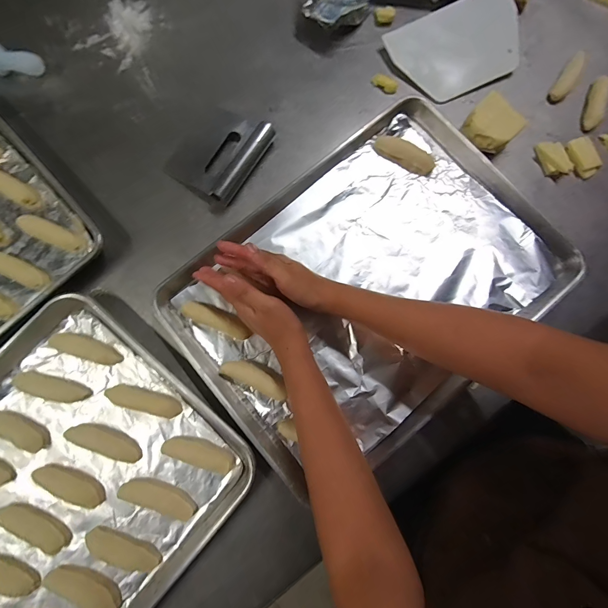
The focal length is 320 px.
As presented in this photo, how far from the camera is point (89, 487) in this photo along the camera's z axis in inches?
14.98

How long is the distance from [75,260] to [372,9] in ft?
1.848

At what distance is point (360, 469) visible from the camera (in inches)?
12.46

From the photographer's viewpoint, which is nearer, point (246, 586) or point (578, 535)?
point (578, 535)

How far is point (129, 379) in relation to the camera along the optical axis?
0.402 m

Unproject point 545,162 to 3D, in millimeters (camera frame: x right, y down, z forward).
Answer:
(332, -194, 445)

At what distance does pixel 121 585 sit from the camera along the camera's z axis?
14.46 inches

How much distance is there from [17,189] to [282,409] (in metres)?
0.453

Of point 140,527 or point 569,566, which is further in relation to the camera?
point 140,527

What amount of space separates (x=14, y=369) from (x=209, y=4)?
58.7 centimetres

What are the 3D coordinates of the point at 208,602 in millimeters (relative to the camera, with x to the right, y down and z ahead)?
(-111, 348, 377)

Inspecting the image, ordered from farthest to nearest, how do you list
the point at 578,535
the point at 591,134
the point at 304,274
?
the point at 591,134 → the point at 304,274 → the point at 578,535

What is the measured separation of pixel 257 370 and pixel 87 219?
28.9 cm

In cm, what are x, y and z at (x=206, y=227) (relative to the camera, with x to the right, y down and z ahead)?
(-13.1, -10.3, 43.7)

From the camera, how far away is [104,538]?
1.198 feet

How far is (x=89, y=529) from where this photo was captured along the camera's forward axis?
379 mm

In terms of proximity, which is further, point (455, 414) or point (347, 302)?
point (455, 414)

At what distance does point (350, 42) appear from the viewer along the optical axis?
0.484 m

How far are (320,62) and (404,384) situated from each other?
18.61 inches

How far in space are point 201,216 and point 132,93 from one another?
0.709ft

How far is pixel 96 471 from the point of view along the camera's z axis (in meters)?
0.391

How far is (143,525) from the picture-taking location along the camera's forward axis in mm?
380

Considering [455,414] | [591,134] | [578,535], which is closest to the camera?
[578,535]
